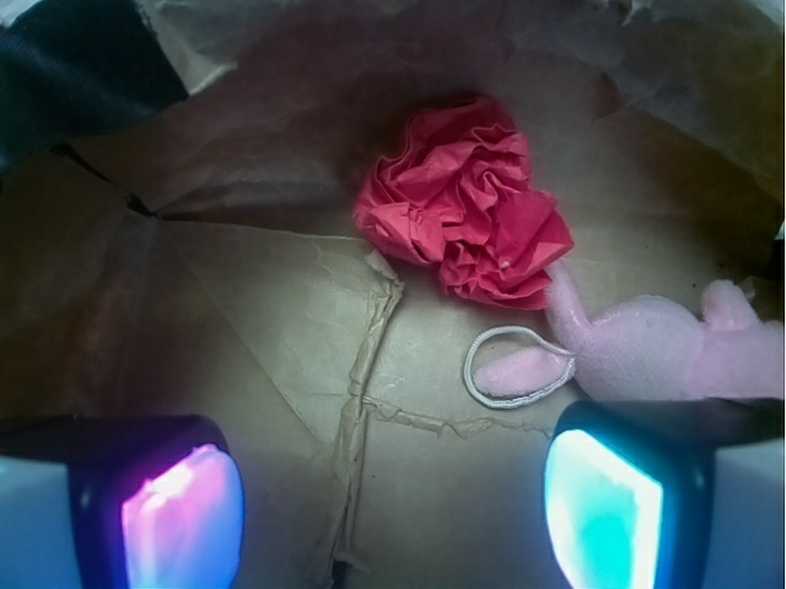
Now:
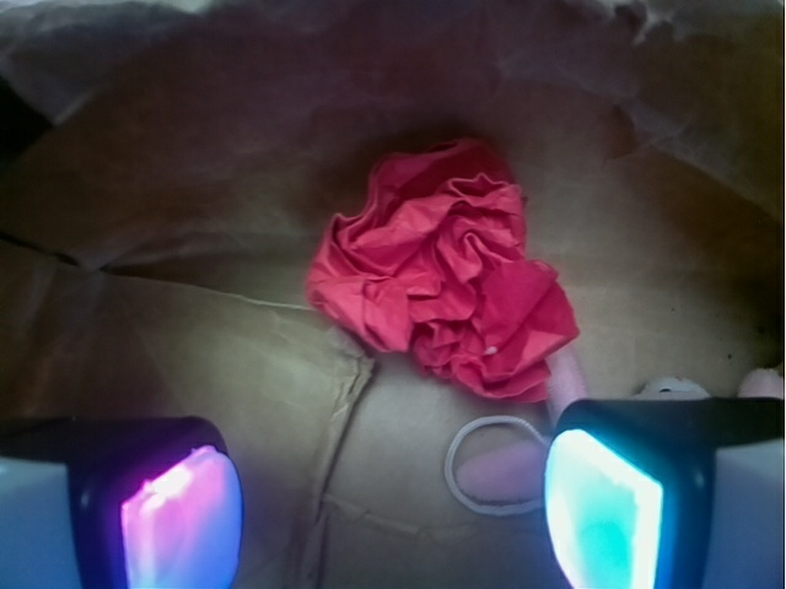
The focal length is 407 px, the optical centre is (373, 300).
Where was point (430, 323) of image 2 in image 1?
[457, 243]
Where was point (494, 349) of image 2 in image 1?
[507, 263]
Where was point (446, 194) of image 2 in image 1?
[468, 140]
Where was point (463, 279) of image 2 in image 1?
[483, 207]
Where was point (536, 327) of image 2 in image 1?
[541, 241]
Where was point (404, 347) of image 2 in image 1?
[441, 258]
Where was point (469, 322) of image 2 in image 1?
[484, 248]
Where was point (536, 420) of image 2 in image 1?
[538, 328]
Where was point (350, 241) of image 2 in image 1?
[392, 178]
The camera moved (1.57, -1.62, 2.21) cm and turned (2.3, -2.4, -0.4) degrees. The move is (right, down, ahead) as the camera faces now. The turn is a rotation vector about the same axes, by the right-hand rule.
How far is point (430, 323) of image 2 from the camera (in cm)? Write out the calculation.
Same point in image 1: (457, 243)
Lens distortion: small
Corrected for the turn = (457, 243) rotated by (-2.3, 2.4, 0.4) degrees = (475, 260)
Disparity in y = 260 - 323 = -63 px
Pixels from centre = 260 - 300 = -40 px
Depth = (focal length * move down - pixels from centre * move ahead) / disparity = (407 * (-1.62) - (-40) * 2.21) / (-63) = (-659.34 - (-88.4)) / (-63) = -570.94 / (-63) = 9.1 cm
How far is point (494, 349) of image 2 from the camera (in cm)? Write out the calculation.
Same point in image 1: (507, 263)
Lens distortion: small
Corrected for the turn = (507, 263) rotated by (-2.3, 2.4, 0.4) degrees = (526, 280)
Disparity in y = 280 - 349 = -69 px
Pixels from centre = 280 - 300 = -20 px
Depth = (focal length * move down - pixels from centre * move ahead) / disparity = (407 * (-1.62) - (-20) * 2.21) / (-69) = (-659.34 - (-44.2)) / (-69) = -615.14 / (-69) = 8.9 cm
